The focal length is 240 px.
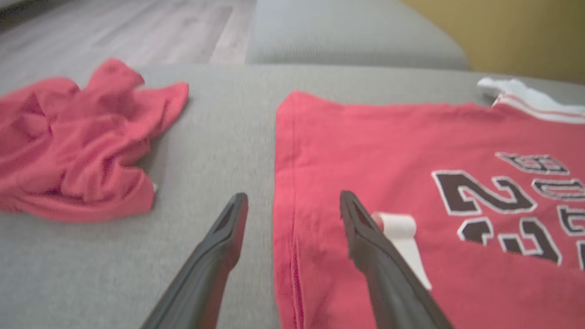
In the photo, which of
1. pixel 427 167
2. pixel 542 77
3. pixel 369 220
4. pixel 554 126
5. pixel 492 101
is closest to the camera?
pixel 369 220

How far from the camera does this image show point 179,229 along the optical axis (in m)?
0.171

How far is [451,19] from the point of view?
70.1 centimetres

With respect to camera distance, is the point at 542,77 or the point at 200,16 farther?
the point at 200,16

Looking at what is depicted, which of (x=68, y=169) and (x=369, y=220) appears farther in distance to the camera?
(x=68, y=169)

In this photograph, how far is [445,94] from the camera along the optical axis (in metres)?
0.319

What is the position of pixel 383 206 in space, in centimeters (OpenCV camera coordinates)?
(7.0, 3.3, 18.0)

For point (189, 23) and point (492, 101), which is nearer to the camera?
point (492, 101)

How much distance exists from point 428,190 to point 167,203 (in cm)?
21.2

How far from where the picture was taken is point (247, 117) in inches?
10.46

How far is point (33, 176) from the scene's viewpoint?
0.502 feet

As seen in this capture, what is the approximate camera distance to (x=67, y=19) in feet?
5.565

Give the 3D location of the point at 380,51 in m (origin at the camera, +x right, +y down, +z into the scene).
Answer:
(0.202, -0.260, 0.551)

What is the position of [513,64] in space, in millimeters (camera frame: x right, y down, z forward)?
(519, -236, 538)

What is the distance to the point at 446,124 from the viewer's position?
259 millimetres

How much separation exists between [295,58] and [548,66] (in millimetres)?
582

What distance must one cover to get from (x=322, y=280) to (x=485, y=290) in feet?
0.353

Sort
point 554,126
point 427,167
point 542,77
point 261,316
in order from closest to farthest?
1. point 261,316
2. point 427,167
3. point 554,126
4. point 542,77

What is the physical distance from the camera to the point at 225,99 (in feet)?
0.962

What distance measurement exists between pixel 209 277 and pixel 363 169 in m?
0.171

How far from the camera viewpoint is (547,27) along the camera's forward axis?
18.56 inches

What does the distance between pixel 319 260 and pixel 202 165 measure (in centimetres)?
13.1

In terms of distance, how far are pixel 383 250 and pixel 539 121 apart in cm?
34.2
